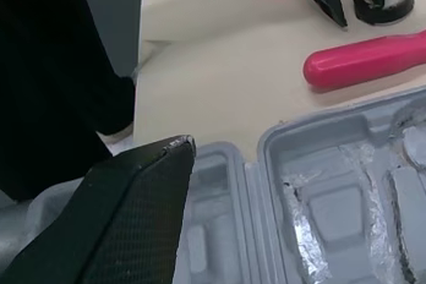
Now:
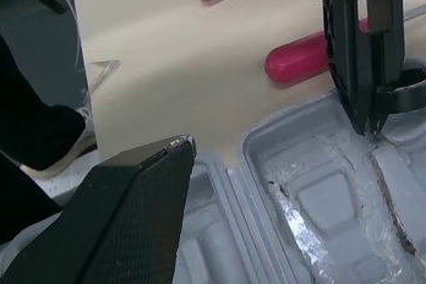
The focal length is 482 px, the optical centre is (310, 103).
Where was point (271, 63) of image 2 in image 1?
[309, 65]
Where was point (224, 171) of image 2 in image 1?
[241, 165]
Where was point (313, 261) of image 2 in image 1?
[312, 270]
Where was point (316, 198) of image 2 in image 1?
[327, 208]
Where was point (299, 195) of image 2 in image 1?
[311, 201]
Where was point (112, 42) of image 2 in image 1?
[167, 24]
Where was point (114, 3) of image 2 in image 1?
out of view
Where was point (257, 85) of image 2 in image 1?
[294, 85]
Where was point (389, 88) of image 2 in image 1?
moved
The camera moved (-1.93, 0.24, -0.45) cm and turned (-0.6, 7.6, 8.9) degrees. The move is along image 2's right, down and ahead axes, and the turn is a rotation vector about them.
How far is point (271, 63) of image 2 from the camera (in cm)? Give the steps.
In image 1: (309, 65)
Lens distortion: small
Without the rotation = (309, 65) rotated by (0.6, -7.6, -8.9) degrees = (239, 65)
Disparity in x = 239 - 271 = -32 px
Pixels from centre = 239 - 310 = -71 px
Depth = (focal length * move right - pixels from centre * move ahead) / disparity = (482 * (-1.93) - (-71) * (-0.45)) / (-32) = (-930.26 - 31.95) / (-32) = -962.21 / (-32) = 30.1 cm
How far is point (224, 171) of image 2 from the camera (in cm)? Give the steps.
In image 1: (241, 165)
Lens distortion: small
Without the rotation = (241, 165) rotated by (0.6, -7.6, -8.9) degrees = (185, 177)
Disparity in x = 185 - 224 = -39 px
Pixels from centre = 185 - 310 = -125 px
Depth = (focal length * move right - pixels from centre * move ahead) / disparity = (482 * (-1.93) - (-125) * (-0.45)) / (-39) = (-930.26 - 56.25) / (-39) = -986.51 / (-39) = 25.3 cm
